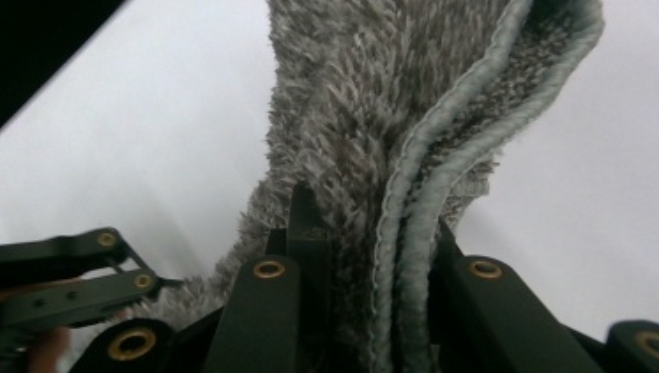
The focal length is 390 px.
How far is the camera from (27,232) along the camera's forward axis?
291 mm

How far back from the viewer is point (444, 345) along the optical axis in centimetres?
7.4

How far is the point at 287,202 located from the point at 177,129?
0.605ft

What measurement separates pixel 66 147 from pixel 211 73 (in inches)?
5.29

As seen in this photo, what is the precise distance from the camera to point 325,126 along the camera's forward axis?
0.09 m

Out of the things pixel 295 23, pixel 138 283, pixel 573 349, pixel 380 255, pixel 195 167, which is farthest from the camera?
pixel 195 167

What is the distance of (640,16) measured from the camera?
0.19 meters

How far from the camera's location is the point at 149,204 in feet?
0.85

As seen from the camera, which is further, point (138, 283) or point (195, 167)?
point (195, 167)

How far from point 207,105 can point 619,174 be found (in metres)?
0.24

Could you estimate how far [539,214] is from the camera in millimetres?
190

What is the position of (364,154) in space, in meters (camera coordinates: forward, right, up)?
(0.087, 0.008, 0.007)

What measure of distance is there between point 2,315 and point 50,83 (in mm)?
254

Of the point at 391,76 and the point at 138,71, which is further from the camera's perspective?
the point at 138,71

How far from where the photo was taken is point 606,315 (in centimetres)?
17.5

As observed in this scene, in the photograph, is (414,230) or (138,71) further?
(138,71)

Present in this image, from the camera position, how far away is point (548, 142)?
19.5 centimetres

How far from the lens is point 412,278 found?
7.5cm

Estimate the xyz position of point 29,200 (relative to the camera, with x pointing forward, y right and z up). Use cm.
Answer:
(29.6, -23.7, -1.1)

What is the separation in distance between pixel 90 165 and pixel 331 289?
26.7 cm

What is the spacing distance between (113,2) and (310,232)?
1.065 ft

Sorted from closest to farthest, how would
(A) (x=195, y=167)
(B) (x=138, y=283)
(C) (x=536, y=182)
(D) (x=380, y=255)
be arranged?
(D) (x=380, y=255), (B) (x=138, y=283), (C) (x=536, y=182), (A) (x=195, y=167)

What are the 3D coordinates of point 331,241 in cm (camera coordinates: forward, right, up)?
(8.5, 0.0, -1.2)
